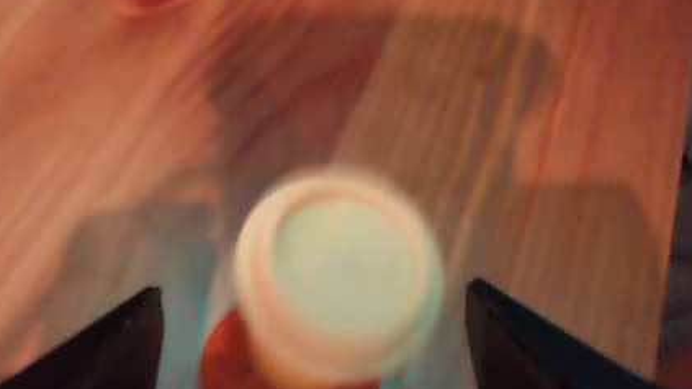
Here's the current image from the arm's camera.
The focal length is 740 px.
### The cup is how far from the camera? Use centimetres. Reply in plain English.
The scene depth at the cup is 12.6 centimetres.

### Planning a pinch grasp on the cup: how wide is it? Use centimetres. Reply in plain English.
The cup is approximately 3.6 centimetres in width.

